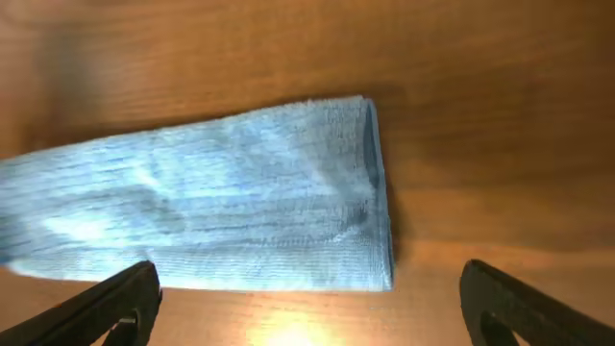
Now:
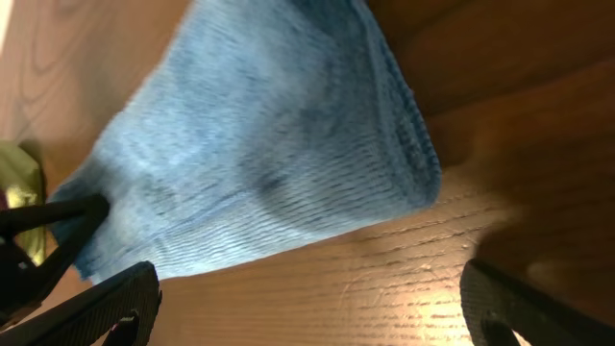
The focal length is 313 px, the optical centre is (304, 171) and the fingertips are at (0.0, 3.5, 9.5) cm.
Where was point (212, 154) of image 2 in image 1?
[240, 204]
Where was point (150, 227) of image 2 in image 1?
[141, 238]
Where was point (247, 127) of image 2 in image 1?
[284, 201]
